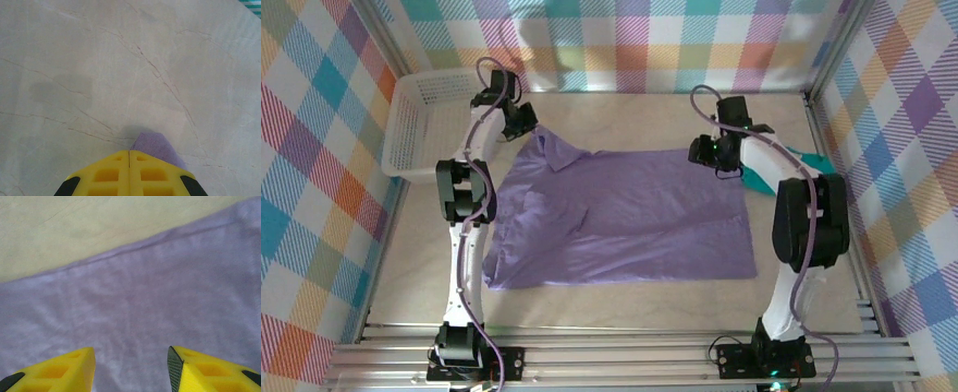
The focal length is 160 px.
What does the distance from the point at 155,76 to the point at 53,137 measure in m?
0.074

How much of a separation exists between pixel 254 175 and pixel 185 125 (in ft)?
0.326

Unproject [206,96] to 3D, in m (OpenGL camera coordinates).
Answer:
(0.063, 0.001, -0.128)

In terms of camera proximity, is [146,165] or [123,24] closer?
[146,165]

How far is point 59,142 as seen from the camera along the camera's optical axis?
0.091m

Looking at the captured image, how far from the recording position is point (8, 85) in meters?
0.081

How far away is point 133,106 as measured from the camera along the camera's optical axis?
0.347 feet

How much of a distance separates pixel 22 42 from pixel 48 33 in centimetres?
1.4

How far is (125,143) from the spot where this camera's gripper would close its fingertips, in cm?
1.4

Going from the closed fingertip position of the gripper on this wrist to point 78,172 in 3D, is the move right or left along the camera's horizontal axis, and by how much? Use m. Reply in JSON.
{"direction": "left", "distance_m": 0.022}

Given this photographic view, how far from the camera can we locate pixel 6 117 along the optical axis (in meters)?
0.082

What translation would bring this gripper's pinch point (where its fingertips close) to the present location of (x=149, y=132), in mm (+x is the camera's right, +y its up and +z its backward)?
(14, 12, -18)

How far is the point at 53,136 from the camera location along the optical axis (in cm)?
9.0

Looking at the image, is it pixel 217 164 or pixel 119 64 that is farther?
pixel 217 164

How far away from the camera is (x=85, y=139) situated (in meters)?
0.096

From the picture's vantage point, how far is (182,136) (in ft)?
0.397

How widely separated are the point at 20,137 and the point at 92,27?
0.073 metres

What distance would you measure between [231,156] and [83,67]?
0.145 meters

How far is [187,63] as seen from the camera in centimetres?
11.9

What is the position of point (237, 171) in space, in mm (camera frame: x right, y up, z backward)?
(99, -66, -144)

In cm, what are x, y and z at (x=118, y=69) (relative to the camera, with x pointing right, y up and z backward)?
(-0.6, 1.8, -10.1)

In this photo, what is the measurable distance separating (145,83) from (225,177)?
0.113 m

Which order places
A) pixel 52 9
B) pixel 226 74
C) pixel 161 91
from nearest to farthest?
pixel 52 9 < pixel 161 91 < pixel 226 74

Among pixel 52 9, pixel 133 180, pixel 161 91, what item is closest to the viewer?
pixel 133 180

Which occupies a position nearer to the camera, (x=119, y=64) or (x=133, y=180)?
(x=133, y=180)

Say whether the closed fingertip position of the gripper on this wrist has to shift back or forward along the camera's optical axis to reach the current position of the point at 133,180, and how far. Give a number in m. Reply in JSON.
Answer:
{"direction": "back", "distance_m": 0.032}

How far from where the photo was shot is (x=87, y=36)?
0.308ft
